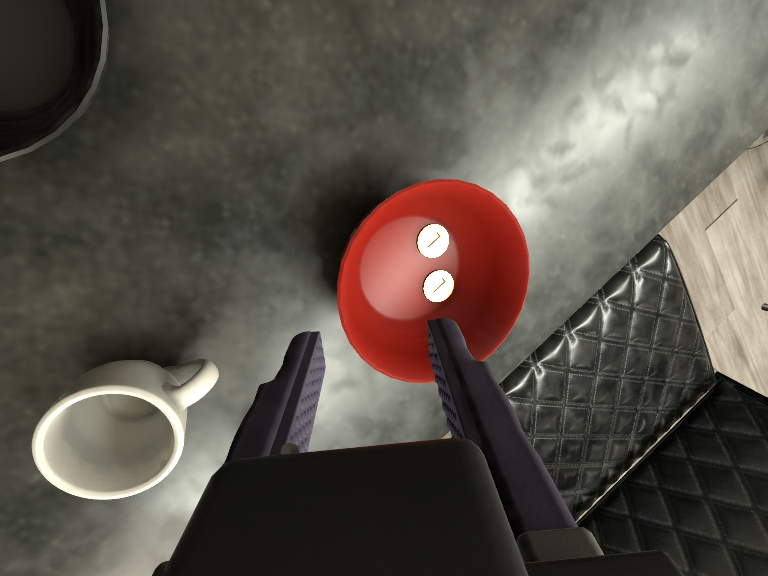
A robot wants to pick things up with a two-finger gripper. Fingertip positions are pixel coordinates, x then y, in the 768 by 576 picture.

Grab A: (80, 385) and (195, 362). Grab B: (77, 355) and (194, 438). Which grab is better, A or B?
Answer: B

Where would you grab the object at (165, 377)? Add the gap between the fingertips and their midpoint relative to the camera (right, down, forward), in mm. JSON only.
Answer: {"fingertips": [[33, 406], [206, 428]], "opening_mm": 82, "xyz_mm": [-139, 70, 225]}

